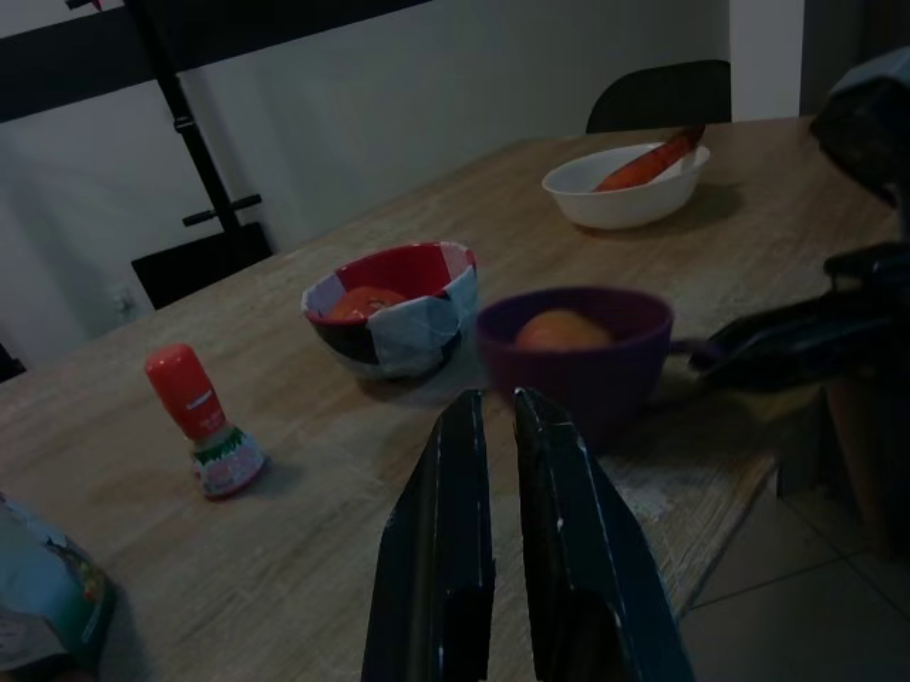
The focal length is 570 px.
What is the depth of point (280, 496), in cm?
33.2
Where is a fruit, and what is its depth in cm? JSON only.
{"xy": [558, 330], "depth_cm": 30.4}
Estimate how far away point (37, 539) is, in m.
0.254
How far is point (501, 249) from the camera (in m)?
0.604
